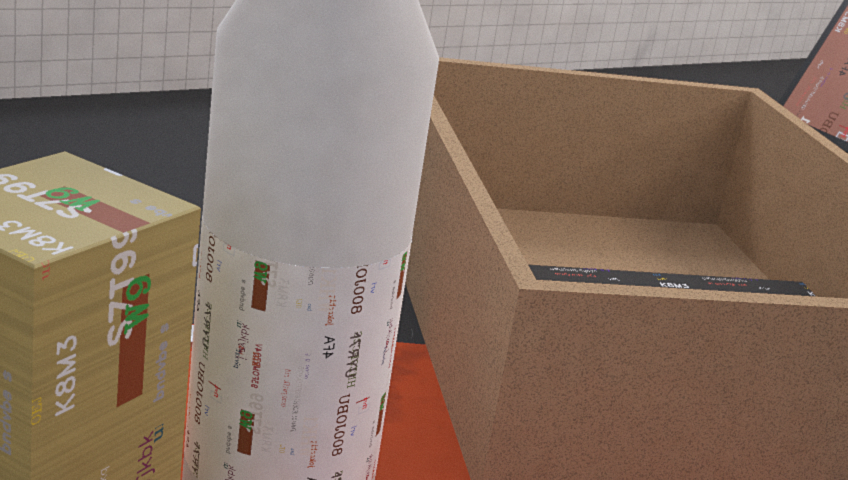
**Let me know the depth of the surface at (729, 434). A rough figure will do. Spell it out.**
six hundred fourteen millimetres

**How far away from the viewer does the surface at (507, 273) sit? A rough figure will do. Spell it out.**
five hundred eighty millimetres

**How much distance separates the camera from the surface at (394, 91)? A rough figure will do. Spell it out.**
four hundred forty-seven millimetres

